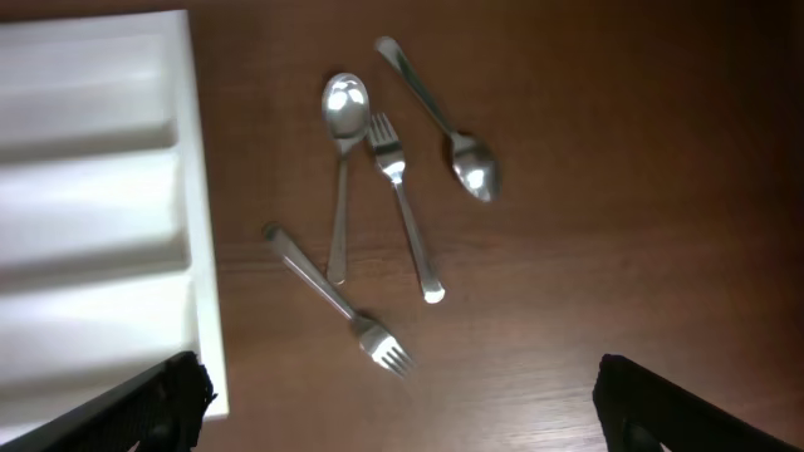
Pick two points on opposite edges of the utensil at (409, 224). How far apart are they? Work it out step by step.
Real span ≈ 19.7 cm
Opposite edges: (376, 114), (433, 303)
Apparent span = sqrt((433 - 376)^2 + (303 - 114)^2) = 197 px
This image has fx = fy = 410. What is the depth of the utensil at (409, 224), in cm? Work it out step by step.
Depth = focal length * real span / apparent span = 410 * 19.7 / 197 = 41.0 cm
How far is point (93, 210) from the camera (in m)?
0.388
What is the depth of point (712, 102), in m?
0.444
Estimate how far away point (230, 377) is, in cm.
37.9
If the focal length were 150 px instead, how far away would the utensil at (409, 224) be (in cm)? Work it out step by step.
Depth = focal length * real span / apparent span = 150 * 19.7 / 197 = 15.0 cm
